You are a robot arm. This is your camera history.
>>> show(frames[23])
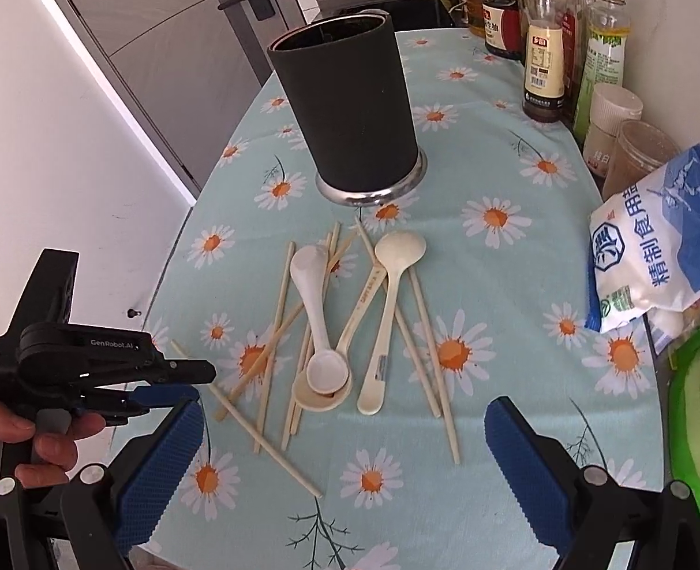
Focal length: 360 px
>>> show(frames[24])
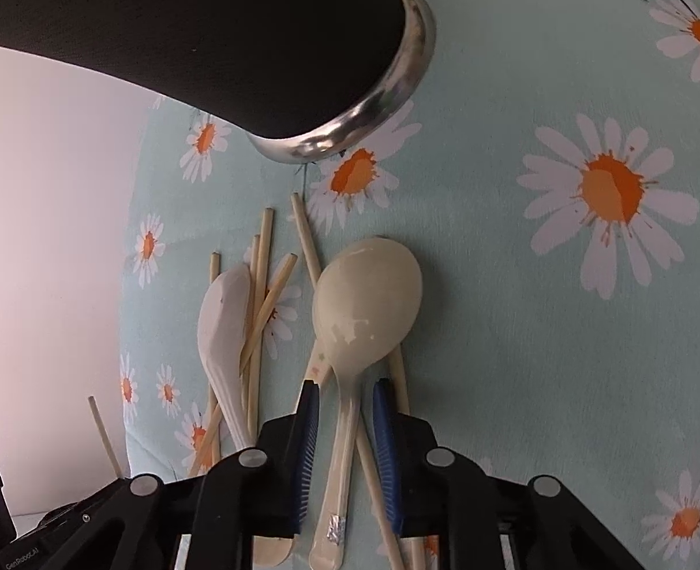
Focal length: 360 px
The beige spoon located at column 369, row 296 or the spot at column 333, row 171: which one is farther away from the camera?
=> the spot at column 333, row 171
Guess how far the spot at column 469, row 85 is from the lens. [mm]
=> 115 millimetres
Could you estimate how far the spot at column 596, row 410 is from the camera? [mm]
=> 83 millimetres
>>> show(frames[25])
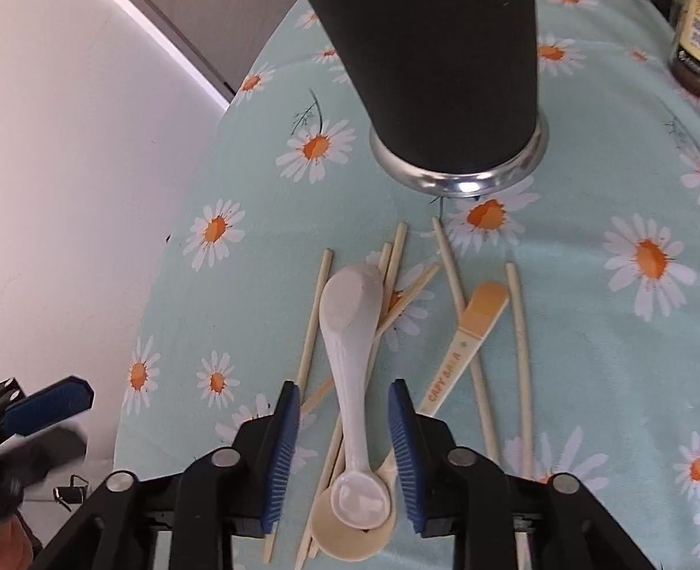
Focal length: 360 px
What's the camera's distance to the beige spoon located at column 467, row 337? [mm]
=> 156 millimetres
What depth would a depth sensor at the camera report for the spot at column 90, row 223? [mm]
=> 1047 millimetres
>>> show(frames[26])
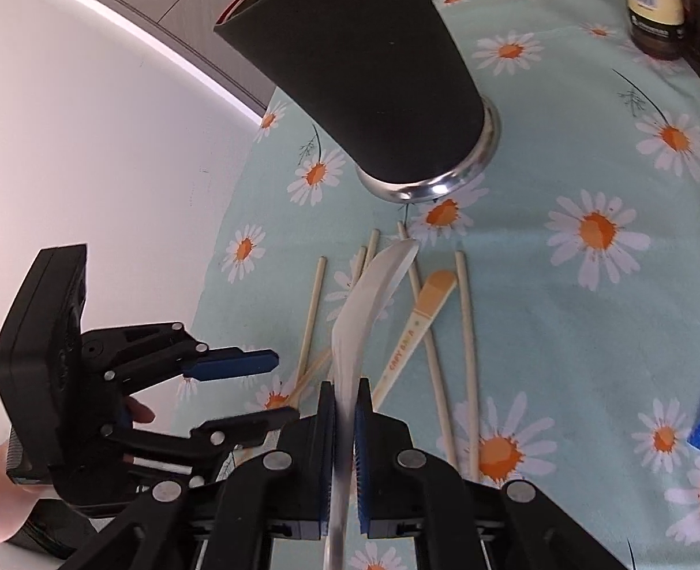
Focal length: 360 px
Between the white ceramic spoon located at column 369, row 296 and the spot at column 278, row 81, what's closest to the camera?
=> the white ceramic spoon located at column 369, row 296
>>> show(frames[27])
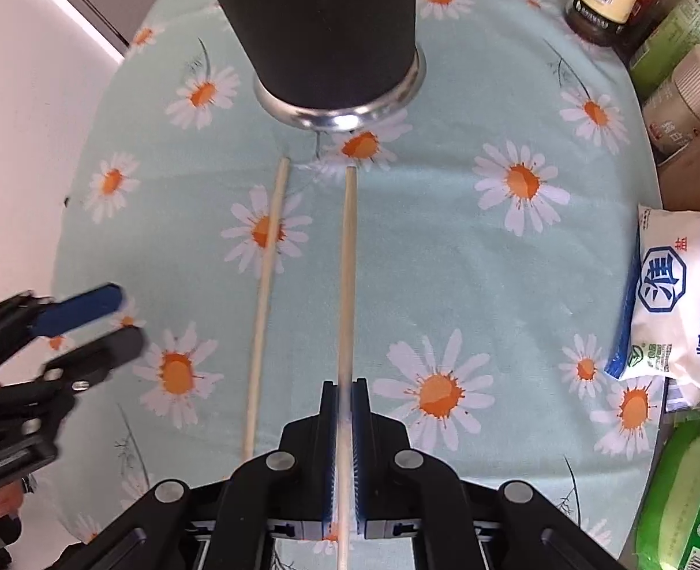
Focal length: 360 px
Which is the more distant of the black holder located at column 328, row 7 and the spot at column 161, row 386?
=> the spot at column 161, row 386
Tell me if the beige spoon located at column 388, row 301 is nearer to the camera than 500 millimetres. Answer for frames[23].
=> yep
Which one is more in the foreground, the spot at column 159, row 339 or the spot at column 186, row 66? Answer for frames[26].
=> the spot at column 159, row 339
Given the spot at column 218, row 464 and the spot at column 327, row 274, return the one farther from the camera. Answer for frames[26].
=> the spot at column 327, row 274
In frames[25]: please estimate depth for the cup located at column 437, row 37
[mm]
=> 108 millimetres
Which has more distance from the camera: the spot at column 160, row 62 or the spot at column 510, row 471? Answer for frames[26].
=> the spot at column 160, row 62
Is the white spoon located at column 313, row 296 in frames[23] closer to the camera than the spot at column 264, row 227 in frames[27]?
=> nope
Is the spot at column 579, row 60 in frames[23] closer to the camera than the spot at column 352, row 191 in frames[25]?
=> nope
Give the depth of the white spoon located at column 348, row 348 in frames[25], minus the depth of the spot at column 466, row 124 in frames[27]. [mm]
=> -35 millimetres
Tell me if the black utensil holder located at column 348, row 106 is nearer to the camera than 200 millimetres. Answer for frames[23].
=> nope
